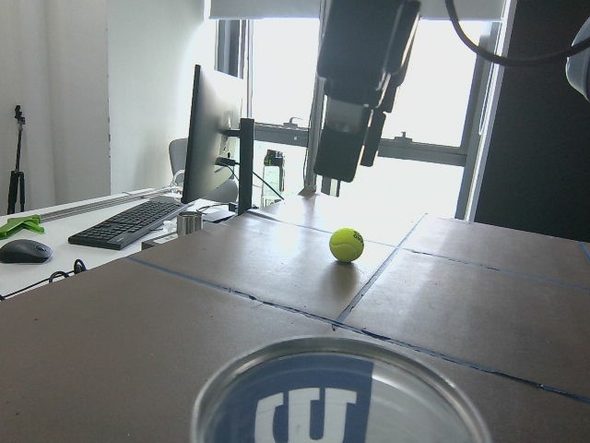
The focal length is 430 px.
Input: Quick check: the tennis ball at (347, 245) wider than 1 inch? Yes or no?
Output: yes
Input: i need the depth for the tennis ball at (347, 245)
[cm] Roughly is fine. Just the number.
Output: 80
